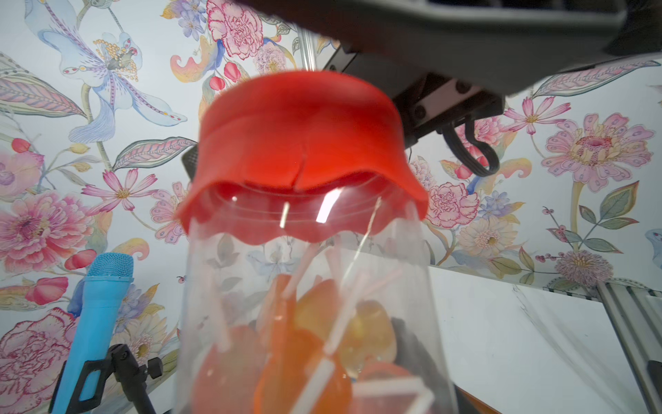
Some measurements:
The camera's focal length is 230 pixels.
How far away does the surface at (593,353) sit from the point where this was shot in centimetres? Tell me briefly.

The surface at (593,353) is at a depth of 39.0 cm.

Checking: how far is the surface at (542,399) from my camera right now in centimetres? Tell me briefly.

The surface at (542,399) is at a depth of 34.4 cm.

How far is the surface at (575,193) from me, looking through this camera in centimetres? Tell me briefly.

In camera coordinates, the surface at (575,193) has a depth of 51.3 cm.

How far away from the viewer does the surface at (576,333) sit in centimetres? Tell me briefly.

Relative to the camera, the surface at (576,333) sits at a depth of 42.6 cm.

